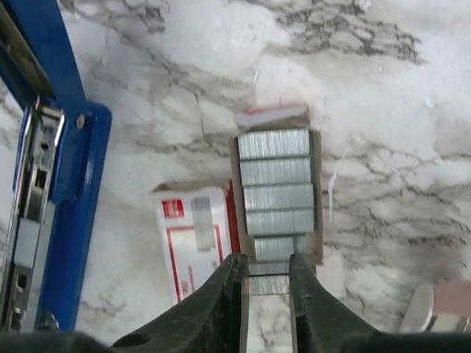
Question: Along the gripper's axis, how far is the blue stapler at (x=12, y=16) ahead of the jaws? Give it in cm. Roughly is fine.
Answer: 5 cm.

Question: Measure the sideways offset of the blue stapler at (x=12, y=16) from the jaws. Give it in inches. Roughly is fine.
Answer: 3 in to the left.

